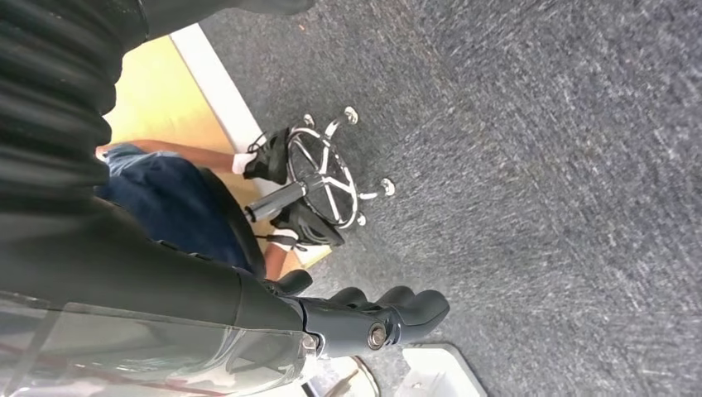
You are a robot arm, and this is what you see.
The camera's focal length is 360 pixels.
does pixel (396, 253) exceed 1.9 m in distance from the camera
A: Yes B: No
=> B
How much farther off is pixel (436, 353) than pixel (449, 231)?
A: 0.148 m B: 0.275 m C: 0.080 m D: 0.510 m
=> A
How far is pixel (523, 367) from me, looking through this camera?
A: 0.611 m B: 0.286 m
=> A
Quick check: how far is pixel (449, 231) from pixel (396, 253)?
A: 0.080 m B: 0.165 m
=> B
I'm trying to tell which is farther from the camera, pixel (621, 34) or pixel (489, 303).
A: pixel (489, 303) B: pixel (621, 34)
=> A
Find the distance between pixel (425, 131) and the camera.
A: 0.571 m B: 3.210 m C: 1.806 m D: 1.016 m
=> A
